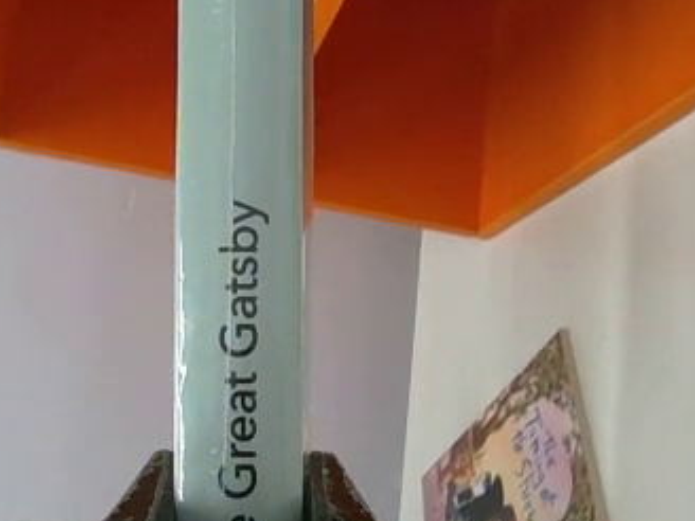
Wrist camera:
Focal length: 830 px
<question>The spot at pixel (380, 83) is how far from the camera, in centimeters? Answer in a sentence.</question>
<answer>I'd say 59.3cm.</answer>
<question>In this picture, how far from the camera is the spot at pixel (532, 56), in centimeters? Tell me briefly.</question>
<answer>Maybe 56.7cm.</answer>
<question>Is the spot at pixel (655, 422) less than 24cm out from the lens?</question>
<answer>no</answer>
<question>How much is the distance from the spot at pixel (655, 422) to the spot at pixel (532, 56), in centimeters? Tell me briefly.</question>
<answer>Around 27.5cm.</answer>
